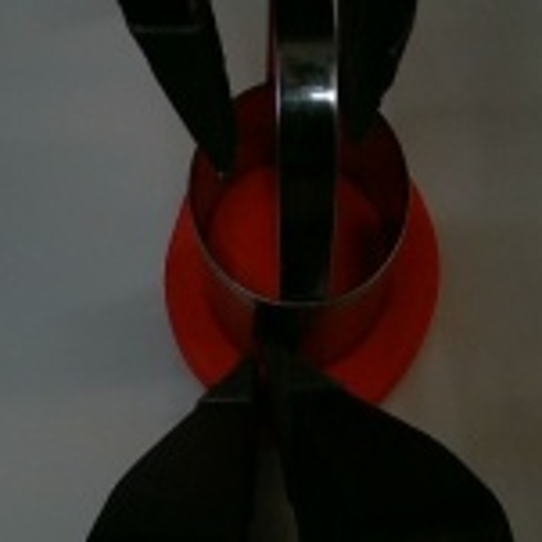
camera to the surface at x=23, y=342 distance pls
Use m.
0.157 m

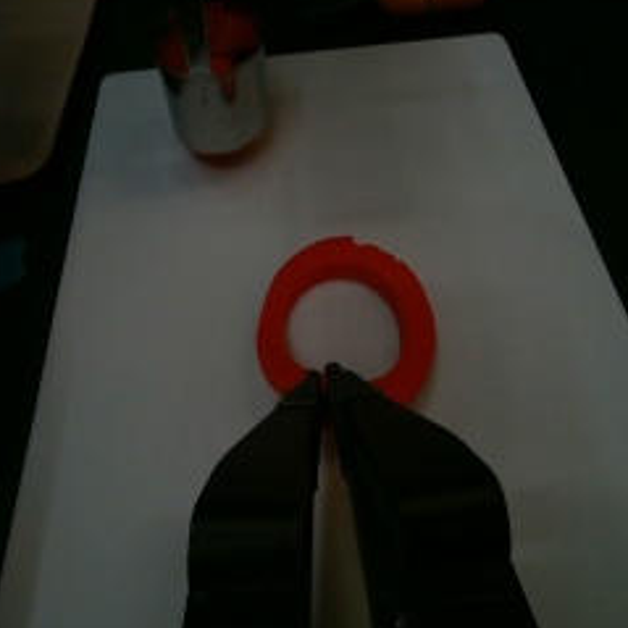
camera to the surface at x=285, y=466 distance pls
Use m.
0.084 m

